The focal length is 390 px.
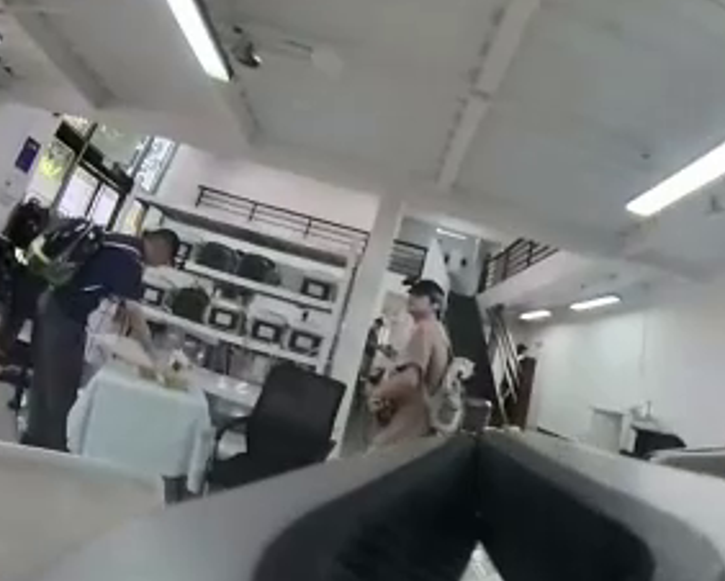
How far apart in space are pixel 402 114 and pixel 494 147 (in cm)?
77.4

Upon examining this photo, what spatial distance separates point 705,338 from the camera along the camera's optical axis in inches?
126.11

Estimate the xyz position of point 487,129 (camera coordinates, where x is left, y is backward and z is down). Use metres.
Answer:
(-0.880, -2.549, -1.183)

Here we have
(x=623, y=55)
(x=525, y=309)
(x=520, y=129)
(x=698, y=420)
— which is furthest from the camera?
(x=525, y=309)

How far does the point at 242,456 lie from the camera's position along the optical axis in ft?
7.002

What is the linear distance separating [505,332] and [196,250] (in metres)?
5.009

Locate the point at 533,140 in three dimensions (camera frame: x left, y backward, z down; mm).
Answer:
(-1213, -2461, -1100)

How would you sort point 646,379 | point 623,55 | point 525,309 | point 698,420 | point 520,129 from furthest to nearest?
1. point 525,309
2. point 646,379
3. point 698,420
4. point 520,129
5. point 623,55

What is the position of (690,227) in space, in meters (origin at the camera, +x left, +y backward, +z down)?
(-2.765, -2.485, -0.493)

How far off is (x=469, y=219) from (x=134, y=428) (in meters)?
3.133

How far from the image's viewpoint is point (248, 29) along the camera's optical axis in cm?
230.3

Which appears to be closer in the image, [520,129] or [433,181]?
[520,129]

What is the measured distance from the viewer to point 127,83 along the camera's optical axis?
3.421m

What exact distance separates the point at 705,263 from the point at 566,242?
1784 mm

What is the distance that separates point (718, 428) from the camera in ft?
9.042

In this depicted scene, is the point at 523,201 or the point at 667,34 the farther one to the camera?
the point at 523,201

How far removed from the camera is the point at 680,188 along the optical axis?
5.636 feet

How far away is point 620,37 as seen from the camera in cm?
136.1

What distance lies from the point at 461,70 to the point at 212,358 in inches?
169.53

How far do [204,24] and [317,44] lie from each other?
0.742 metres

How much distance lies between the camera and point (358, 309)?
3545 mm

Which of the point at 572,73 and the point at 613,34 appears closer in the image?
the point at 613,34

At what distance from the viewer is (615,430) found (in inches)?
163.53
